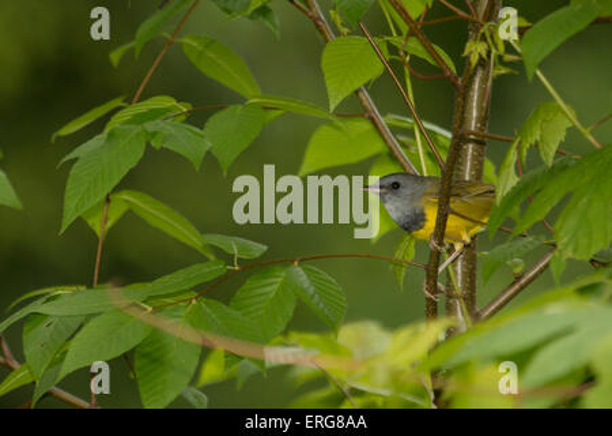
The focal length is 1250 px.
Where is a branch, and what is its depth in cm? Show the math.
Pixel: (404, 96)
Edges: (361, 22), (444, 166)
Apparent span = √((444 - 361)² + (166 - 22)²) = 166 px
True span ≈ 12.2 cm
Depth = focal length × true span / apparent span = 1250 × 12.2 / 166 = 91.9 cm
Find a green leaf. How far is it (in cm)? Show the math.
Pixel: (101, 170)
Edges: (60, 232), (139, 127)
Apparent span = √((139 - 60)² + (232 - 127)²) = 131 px
True span ≈ 9.4 cm
Depth = focal length × true span / apparent span = 1250 × 9.4 / 131 = 89.7 cm
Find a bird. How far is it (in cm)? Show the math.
Pixel: (425, 207)
Edges: (365, 190), (487, 218)
Apparent span = √((487 - 365)² + (218 - 190)²) = 125 px
True span ≈ 11.3 cm
Depth = focal length × true span / apparent span = 1250 × 11.3 / 125 = 113.0 cm
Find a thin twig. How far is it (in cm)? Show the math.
Pixel: (286, 259)
Edges: (153, 308), (422, 265)
Apparent span = √((422 - 153)² + (308 - 265)²) = 272 px
True span ≈ 19.0 cm
Depth = focal length × true span / apparent span = 1250 × 19.0 / 272 = 87.3 cm
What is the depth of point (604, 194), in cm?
78.3
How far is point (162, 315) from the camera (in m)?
0.864
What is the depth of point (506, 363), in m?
0.737
